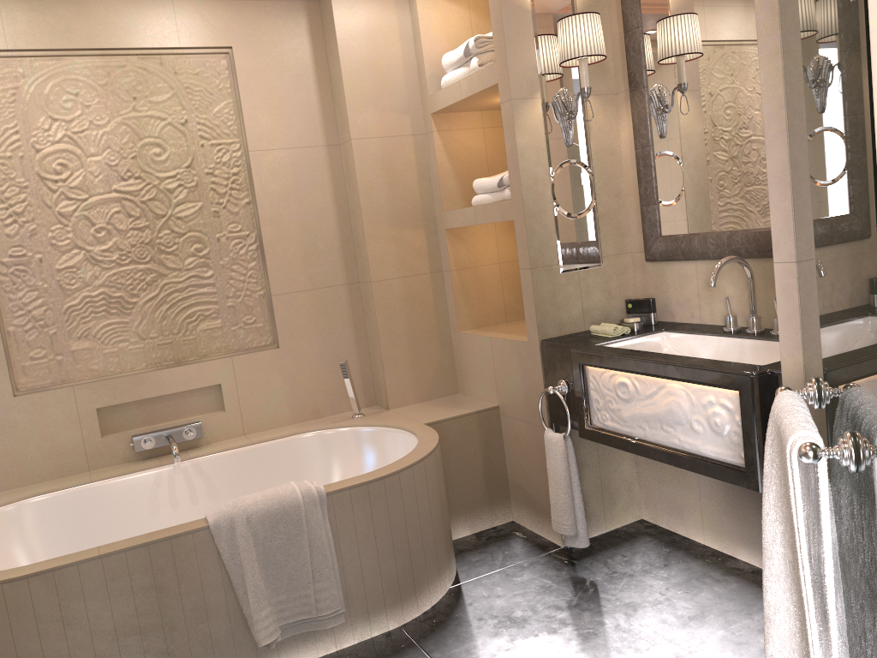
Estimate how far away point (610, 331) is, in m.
2.876
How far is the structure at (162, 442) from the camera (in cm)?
313.6
